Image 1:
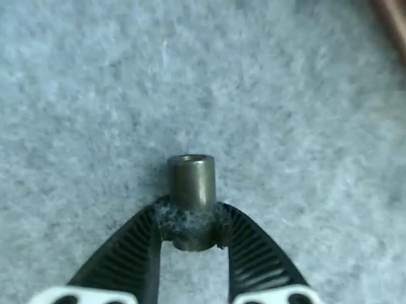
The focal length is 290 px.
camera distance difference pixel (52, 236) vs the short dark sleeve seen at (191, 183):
2.5 cm
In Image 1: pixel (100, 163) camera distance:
11.8 cm
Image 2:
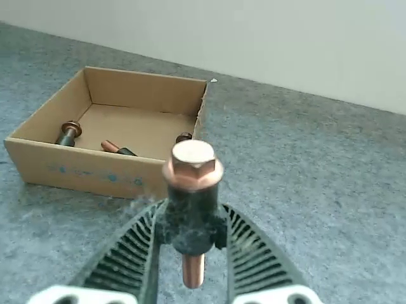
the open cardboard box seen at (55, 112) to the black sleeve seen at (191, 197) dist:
26.5 cm
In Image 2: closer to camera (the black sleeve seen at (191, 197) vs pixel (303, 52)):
the black sleeve seen at (191, 197)
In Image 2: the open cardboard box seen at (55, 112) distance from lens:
30.5 cm
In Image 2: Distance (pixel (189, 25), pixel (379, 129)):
31.7 cm
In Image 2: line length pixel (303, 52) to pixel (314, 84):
5.3 cm
